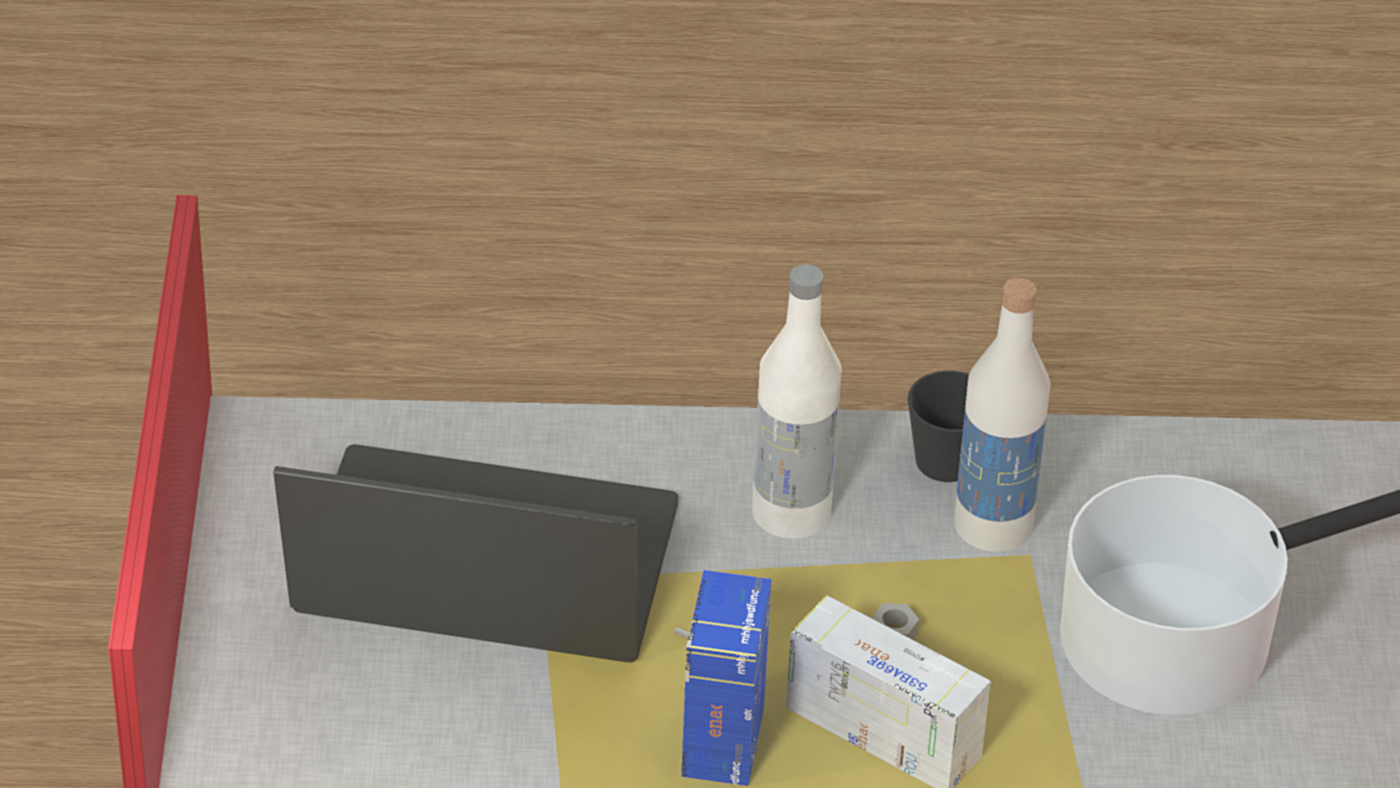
For this image, determine the depth of the bottle located at 797,418. Reply in plain English.
The image puts the bottle located at 797,418 at a depth of 3.67 m.
Let me know the depth of the cup located at 938,422. Reply in plain English.
From the viewpoint of this photo, the cup located at 938,422 is 3.87 m away.
From where this photo was taken, how far away is the box located at 887,694? Reply in plain English.
The depth of the box located at 887,694 is 3.52 m.
